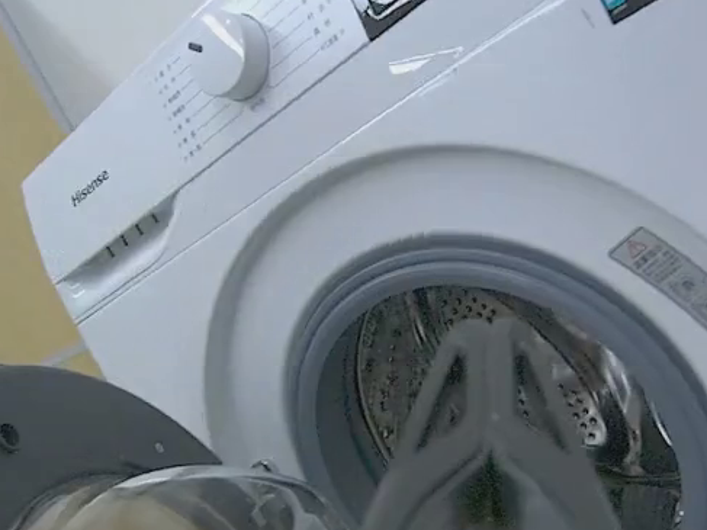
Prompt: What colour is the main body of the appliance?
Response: White

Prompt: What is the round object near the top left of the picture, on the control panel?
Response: It is a control knob for selecting a program.

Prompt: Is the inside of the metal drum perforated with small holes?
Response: Yes, it is.

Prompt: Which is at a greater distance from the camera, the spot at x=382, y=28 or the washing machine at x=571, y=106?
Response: Farther: the spot at x=382, y=28

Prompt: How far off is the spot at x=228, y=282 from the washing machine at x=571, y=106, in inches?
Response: About 11.8 inches, straight-line.

